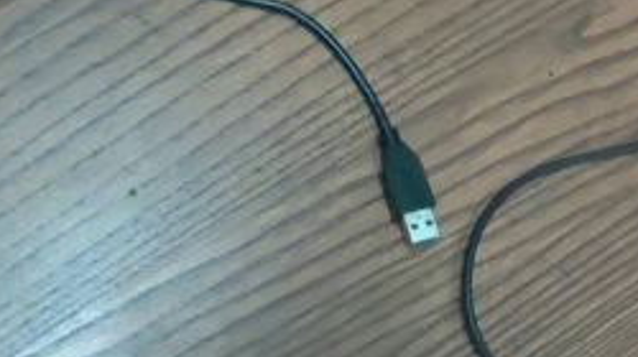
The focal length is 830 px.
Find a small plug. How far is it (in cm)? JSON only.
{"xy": [409, 195], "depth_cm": 32.4}
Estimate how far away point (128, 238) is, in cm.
32.3
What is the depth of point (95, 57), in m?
0.332
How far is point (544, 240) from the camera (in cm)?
33.7
